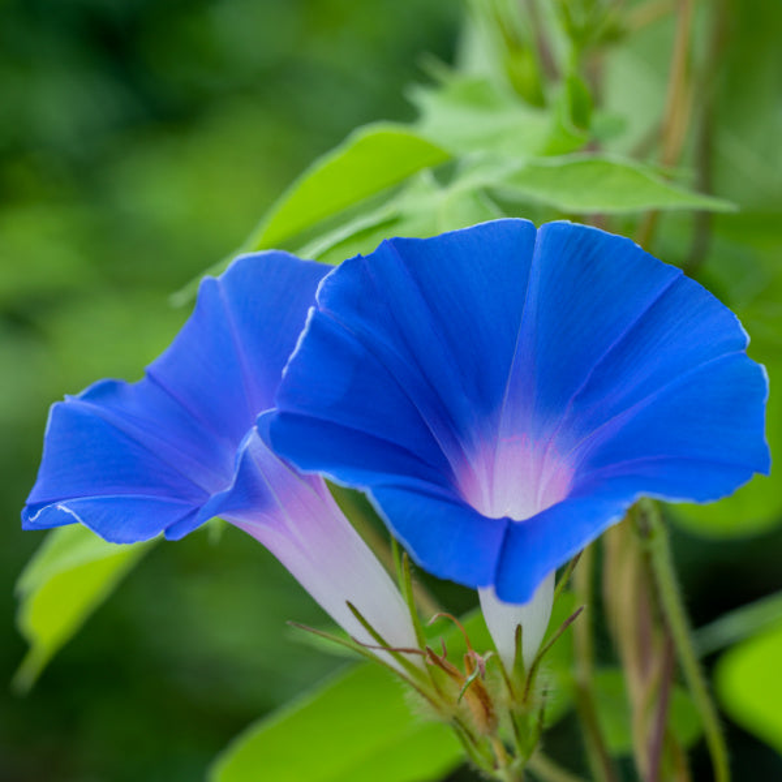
[request] Before the grasp: does the flower center at (515, 478) fit within a 3 cm grip aperture? Format: JSON
[reply] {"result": true}
[request] Tell which is farther away: the green leaf at (335, 188) or the flower center at (515, 478). Format: JSON
[reply] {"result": "green leaf"}
[request] Give me the range from the camera to the pale green leaf at (598, 187). In cm, please. A rough figure will do. Format: JSON
[reply] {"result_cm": 23}
